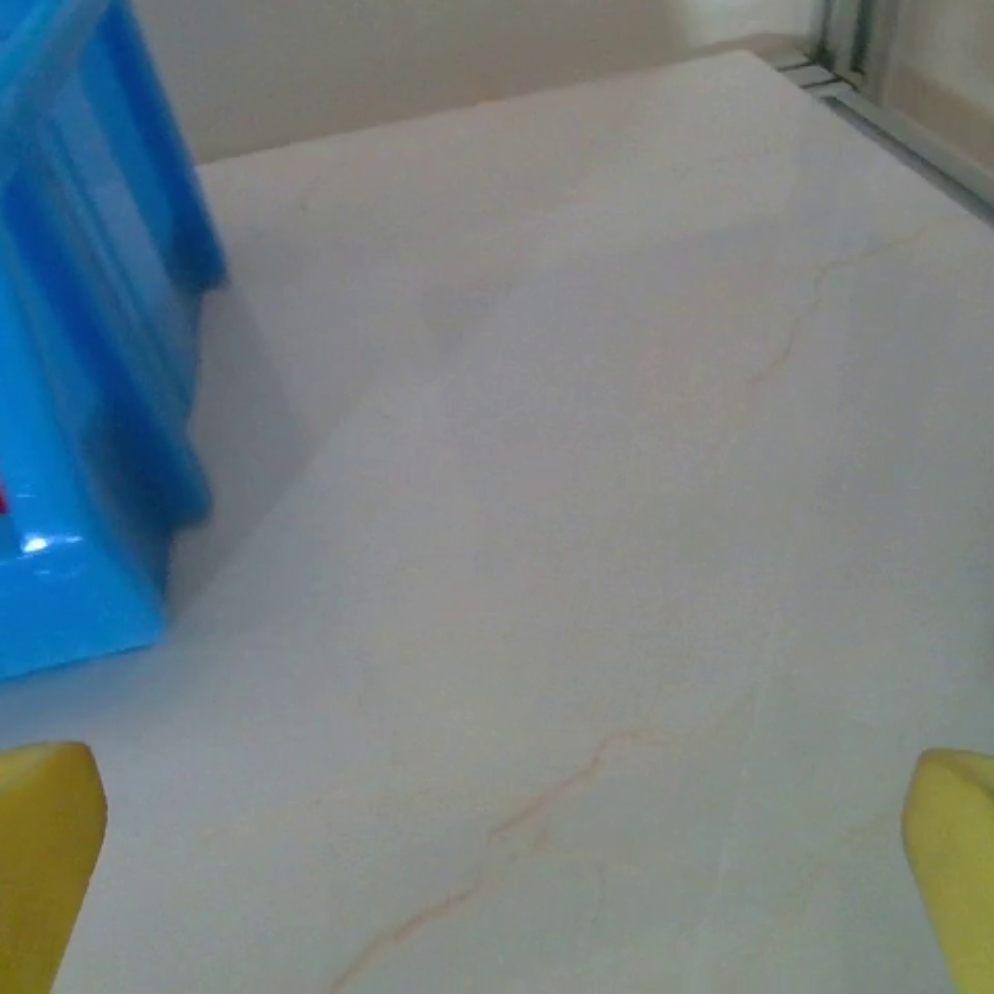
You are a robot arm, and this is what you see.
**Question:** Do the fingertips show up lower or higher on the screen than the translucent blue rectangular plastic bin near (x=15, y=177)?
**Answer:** lower

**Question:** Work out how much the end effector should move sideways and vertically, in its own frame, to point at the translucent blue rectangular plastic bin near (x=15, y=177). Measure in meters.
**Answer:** left 0.096 m and up 0.057 m

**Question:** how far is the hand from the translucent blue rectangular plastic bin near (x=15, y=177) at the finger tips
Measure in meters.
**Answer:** 0.150 m

